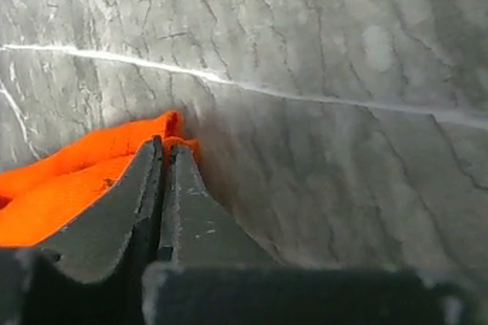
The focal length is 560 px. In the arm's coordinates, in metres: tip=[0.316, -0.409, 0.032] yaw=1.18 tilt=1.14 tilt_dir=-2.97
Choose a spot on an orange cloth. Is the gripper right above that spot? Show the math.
Orange cloth: at (29, 202)
Spot straight below the gripper: (214, 153)
Gap right in the image ~ -0.100 m
Gap up in the image ~ -0.029 m
Image right, in the arm's axes = (cos(yaw), sin(yaw)) = (cos(1.18), sin(1.18)) = (0.381, 0.925)
Image up, in the arm's axes = (-sin(yaw), cos(yaw)) = (-0.925, 0.381)
Move = gap right * image right + gap up * image up = -0.100 * (0.381, 0.925) + (-0.029) * (-0.925, 0.381) = (-0.011, -0.104) m
New position = tip + move = (0.316, -0.409) + (-0.011, -0.104) = (0.305, -0.513) m
Distance to move = sqrt((-0.011)**2 + (-0.104)**2) = 0.105 m
Lined up (within 0.02 m)? 0.105 >= 0.02, so no
